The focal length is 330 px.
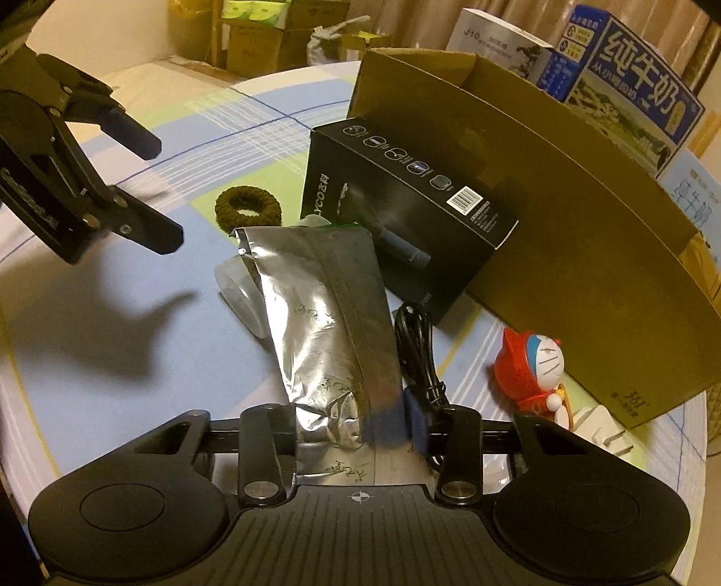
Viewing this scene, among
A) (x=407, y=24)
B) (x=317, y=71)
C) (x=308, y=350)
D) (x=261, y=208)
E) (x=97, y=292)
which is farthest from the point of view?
(x=407, y=24)

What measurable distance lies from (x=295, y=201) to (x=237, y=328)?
12.0cm

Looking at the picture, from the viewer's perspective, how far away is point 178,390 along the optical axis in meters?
0.148

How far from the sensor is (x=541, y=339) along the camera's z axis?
0.174 m

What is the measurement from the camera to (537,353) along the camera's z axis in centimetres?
16.8

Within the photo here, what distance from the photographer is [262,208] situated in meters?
0.226

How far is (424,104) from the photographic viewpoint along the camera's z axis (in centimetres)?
16.7

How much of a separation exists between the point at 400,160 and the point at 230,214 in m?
0.119

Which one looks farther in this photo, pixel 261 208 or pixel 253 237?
pixel 261 208

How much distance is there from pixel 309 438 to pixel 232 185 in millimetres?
213

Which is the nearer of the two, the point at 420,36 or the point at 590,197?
the point at 590,197

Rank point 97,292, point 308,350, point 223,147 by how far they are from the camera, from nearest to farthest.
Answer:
point 308,350 < point 97,292 < point 223,147

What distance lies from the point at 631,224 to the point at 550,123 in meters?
0.222

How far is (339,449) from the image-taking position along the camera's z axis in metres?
0.108

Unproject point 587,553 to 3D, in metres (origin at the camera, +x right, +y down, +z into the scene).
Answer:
(0.036, 0.038, 0.034)

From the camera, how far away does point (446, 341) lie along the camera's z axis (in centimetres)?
20.9

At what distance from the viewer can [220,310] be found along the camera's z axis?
179mm

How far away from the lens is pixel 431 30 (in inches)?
44.05

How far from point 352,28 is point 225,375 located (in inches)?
48.80

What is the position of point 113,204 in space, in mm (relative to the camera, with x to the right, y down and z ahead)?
(-101, -44, 106)

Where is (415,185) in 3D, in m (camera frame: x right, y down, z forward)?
(0.028, -0.065, 0.162)

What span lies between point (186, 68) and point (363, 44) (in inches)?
29.75

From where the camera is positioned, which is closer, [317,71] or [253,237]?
[253,237]
